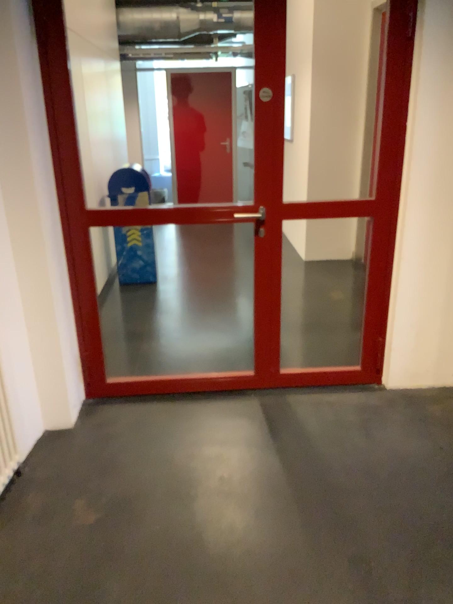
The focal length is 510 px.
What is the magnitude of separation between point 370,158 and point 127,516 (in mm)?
2045

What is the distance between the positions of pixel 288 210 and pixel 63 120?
3.87 feet

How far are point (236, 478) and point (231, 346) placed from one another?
136 cm

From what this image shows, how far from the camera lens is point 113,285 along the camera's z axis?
4.74m

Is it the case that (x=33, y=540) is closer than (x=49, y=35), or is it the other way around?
(x=33, y=540)

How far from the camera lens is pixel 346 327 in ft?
12.5

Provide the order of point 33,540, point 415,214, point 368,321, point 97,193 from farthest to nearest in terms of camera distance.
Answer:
1. point 97,193
2. point 368,321
3. point 415,214
4. point 33,540

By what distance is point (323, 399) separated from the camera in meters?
2.88

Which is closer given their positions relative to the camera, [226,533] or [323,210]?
[226,533]

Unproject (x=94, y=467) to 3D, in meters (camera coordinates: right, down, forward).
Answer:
(-0.61, 0.80, 2.36)

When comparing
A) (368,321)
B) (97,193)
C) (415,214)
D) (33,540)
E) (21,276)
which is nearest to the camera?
(33,540)

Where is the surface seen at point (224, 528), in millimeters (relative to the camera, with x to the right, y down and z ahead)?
(-5, 917, 2002)

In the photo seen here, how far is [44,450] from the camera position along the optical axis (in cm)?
248

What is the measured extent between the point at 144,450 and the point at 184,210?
1.20 meters

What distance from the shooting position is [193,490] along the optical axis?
2.20 m

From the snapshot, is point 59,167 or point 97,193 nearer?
point 59,167

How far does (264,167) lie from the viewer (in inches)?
101

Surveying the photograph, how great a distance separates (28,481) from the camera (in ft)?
7.49

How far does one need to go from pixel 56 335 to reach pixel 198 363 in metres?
1.06

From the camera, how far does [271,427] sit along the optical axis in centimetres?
263

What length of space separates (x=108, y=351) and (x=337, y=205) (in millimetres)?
1818

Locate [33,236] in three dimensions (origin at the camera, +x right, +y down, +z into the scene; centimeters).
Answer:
(-89, -27, 234)

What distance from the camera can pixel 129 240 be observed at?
484 cm
